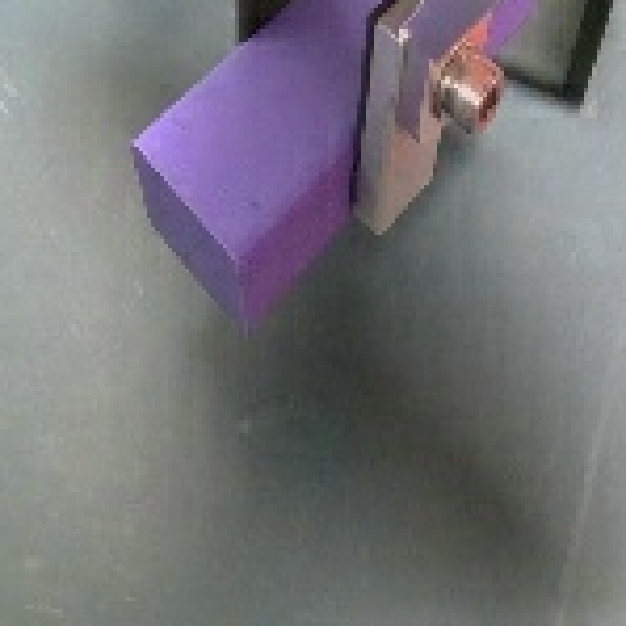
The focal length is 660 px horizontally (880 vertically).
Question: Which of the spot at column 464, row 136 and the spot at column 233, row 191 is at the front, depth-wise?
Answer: The spot at column 233, row 191

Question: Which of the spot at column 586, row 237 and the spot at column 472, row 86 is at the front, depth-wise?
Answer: The spot at column 472, row 86

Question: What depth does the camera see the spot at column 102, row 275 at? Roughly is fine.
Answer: 0.18 metres

